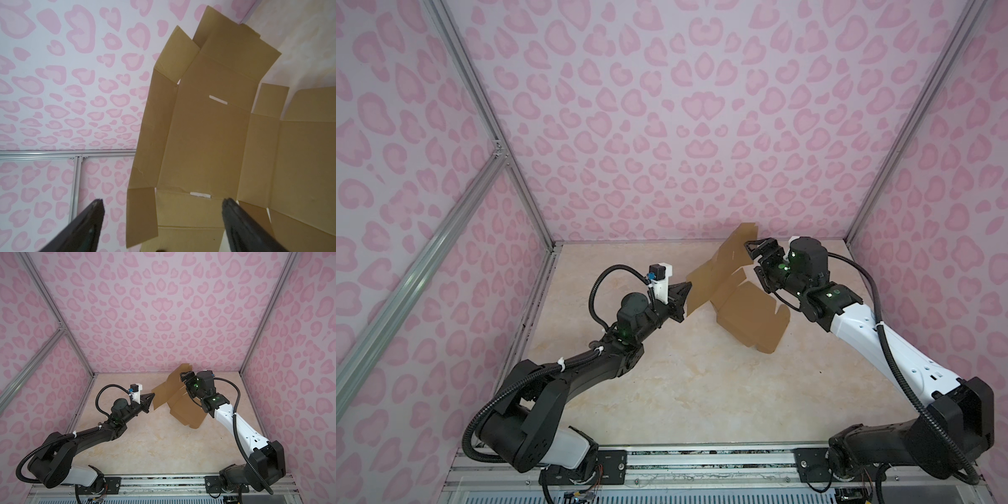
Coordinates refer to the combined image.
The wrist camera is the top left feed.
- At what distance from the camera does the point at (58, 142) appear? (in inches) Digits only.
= 25.4
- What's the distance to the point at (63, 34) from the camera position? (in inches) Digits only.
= 12.8
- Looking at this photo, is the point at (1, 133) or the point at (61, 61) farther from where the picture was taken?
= point at (1, 133)
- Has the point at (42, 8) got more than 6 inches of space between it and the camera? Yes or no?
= Yes
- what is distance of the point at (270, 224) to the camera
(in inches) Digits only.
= 8.5
